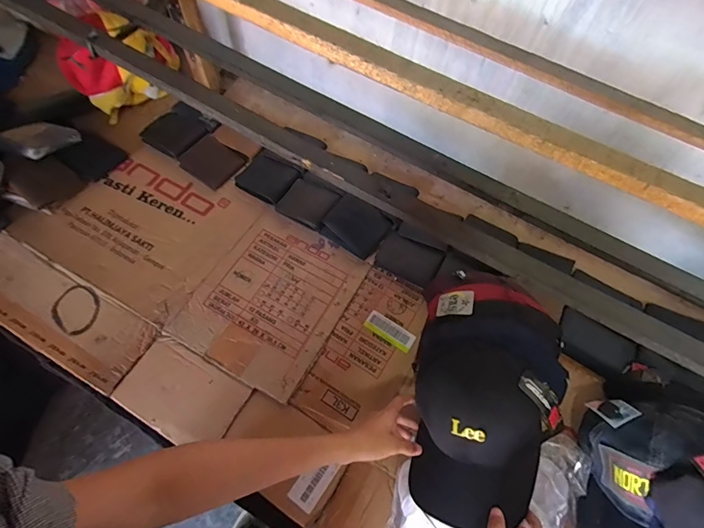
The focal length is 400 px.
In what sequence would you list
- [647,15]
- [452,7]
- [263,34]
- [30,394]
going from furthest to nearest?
[30,394]
[263,34]
[452,7]
[647,15]

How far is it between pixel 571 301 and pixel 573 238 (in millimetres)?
111

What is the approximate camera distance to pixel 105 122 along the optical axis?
3.004 ft

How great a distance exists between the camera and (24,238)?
29.33 inches

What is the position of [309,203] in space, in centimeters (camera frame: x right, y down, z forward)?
(-8.6, -12.1, 79.5)

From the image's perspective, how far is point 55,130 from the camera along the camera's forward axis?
31.71 inches

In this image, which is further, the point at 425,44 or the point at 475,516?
the point at 425,44

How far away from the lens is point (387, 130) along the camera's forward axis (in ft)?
2.09

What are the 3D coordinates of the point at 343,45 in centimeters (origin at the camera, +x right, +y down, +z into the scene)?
(-0.8, -21.6, 39.2)

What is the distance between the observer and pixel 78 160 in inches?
32.24

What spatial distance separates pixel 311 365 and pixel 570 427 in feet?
1.43

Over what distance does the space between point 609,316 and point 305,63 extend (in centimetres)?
79.1

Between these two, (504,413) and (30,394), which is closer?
(504,413)

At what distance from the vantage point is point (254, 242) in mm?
770

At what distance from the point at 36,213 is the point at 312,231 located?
53.1 centimetres

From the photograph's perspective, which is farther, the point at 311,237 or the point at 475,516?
the point at 311,237

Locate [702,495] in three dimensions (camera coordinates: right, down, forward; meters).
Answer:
(0.377, 0.249, 0.425)

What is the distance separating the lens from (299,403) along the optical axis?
641 mm

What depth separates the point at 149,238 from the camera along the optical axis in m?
0.78

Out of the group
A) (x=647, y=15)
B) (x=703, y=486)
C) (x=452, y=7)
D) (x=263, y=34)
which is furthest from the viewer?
(x=263, y=34)

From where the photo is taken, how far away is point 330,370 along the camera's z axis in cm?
67.0

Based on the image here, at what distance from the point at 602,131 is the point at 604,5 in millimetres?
193

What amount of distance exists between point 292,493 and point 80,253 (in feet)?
1.90
